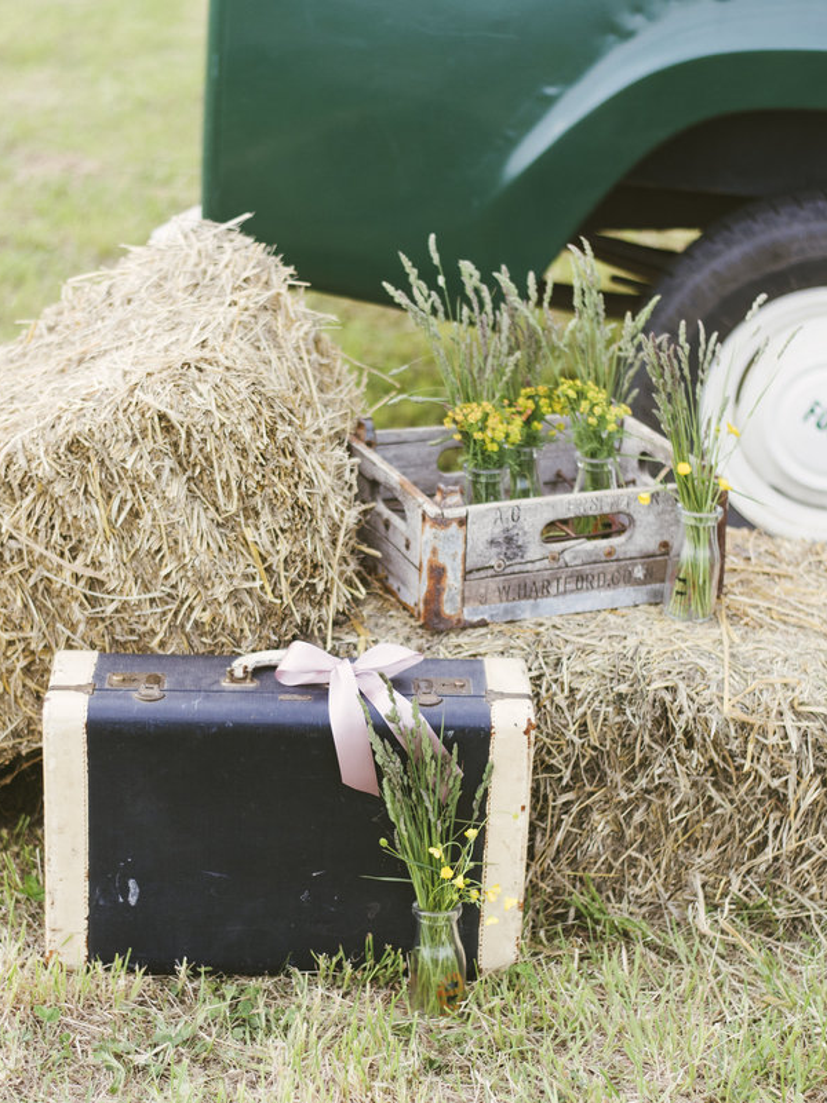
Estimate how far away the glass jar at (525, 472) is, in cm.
304.3
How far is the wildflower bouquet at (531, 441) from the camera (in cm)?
302.9
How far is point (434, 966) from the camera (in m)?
2.51
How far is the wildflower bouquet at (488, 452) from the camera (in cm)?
296.5
